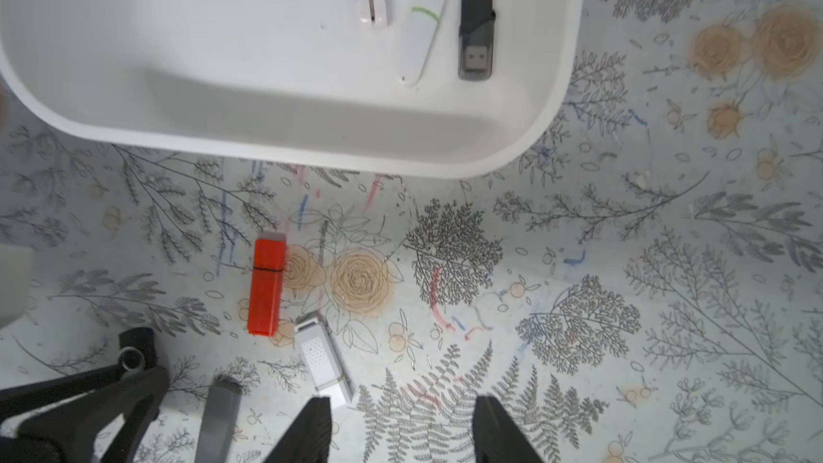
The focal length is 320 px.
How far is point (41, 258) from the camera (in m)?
0.20
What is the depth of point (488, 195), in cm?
19.9
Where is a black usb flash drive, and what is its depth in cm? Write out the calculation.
Position in the image: (477, 14)
Opposite edges: (459, 26), (494, 28)
Apparent span = sqrt((494 - 459)**2 + (28 - 26)**2) = 35 px
Actual span ~ 2.0 cm
Depth = focal length * actual span / apparent span = 320 * 2.0 / 35 = 18.3 cm
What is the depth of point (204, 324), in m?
0.21
